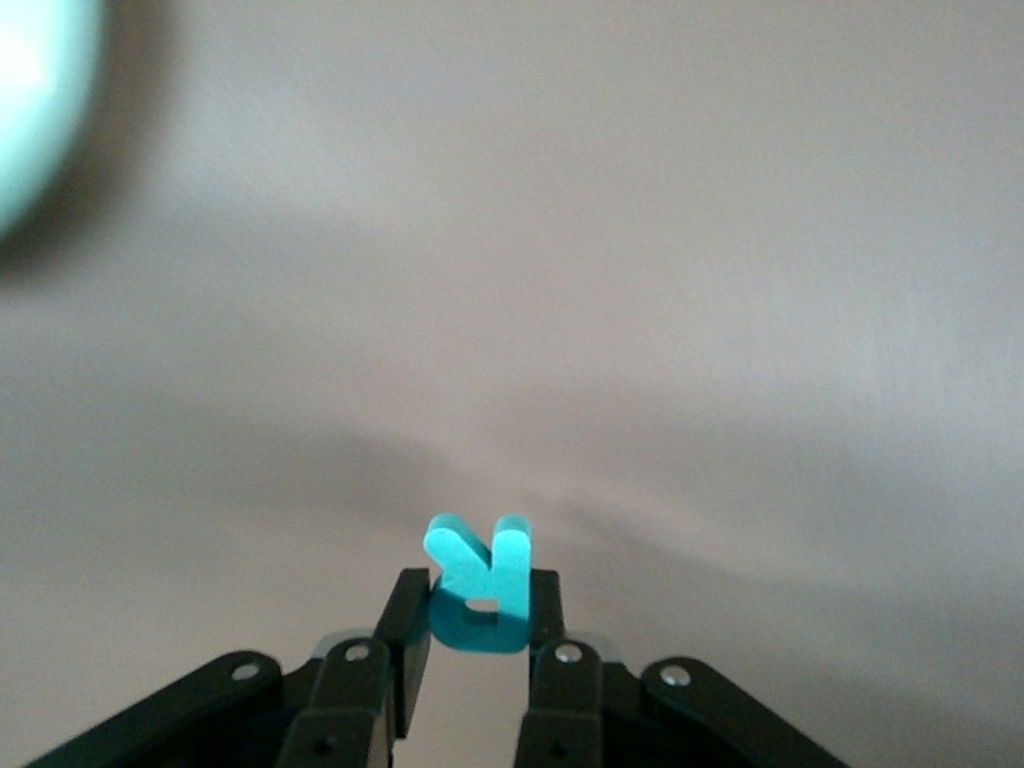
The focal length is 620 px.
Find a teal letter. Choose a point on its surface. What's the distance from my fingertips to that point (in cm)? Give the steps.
Where the fingertips would meet: pixel (478, 625), depth: about 16.4 cm
Teal letter: pixel (479, 586), depth: about 14.5 cm
Forward = object depth - fingertip depth = 14.5 - 16.4 = -1.9 cm
Right of the fingertips: about 0.2 cm
Down from the fingertips: about -1.7 cm
Straight-line distance = sqrt(forward^2 + right^2 + down^2) = sqrt((-1.9)^2 + 0.2^2 + (-1.7)^2) = 2.6 cm
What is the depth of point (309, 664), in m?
0.122
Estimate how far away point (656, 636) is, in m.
0.235
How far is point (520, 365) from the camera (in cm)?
22.0
